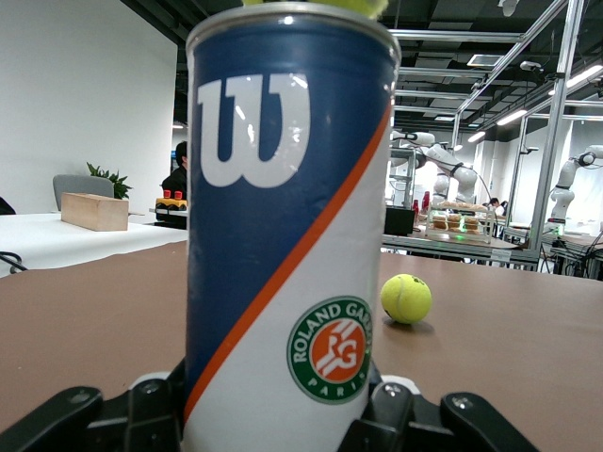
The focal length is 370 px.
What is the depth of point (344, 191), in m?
0.098
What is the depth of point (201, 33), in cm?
9.8
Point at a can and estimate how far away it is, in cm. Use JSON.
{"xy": [292, 85], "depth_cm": 9.2}
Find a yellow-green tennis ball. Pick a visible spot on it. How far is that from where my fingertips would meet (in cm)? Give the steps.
Where the fingertips would meet: pixel (281, 368), depth ≈ 16.4 cm
Yellow-green tennis ball: pixel (405, 294), depth ≈ 47.6 cm
Forward = object depth − fingertip depth = 47.6 − 16.4 = 31.2 cm
Right of the fingertips ≈ 14.2 cm
Down from the fingertips ≈ 2.1 cm
Straight-line distance = √(forward² + right² + down²) = √(31.2² + 14.2² + 2.1²) = 34.3 cm
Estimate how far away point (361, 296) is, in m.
0.105
